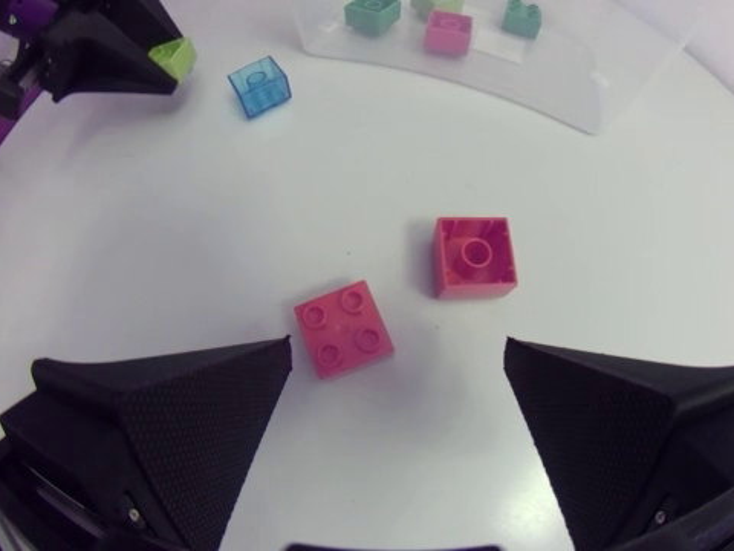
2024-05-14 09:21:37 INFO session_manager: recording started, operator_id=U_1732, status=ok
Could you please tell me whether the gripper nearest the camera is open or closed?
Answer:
It is open.
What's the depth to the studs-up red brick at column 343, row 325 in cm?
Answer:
13.7 centimetres.
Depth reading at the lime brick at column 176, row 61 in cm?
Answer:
The lime brick at column 176, row 61 sits about 16.0 centimetres away.
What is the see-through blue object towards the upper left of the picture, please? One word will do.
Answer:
Brick
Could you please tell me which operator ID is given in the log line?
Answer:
The operator ID is U_1732.
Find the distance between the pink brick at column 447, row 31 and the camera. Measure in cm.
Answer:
It's roughly 16.3 centimetres from the lens.
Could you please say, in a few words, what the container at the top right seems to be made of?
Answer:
Clear plastic
